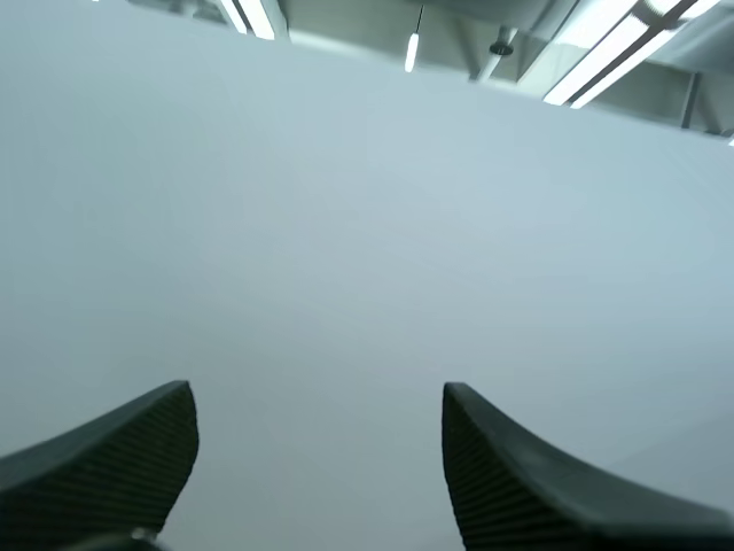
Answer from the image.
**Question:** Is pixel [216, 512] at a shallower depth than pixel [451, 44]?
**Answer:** Yes

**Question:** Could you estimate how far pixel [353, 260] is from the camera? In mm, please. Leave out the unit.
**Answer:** 364

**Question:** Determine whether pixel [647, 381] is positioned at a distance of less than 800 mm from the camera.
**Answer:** Yes

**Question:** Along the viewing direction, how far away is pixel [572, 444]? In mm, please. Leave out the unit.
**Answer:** 367

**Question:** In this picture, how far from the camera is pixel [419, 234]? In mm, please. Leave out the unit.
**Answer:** 358

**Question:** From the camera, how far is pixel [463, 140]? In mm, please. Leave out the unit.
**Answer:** 349

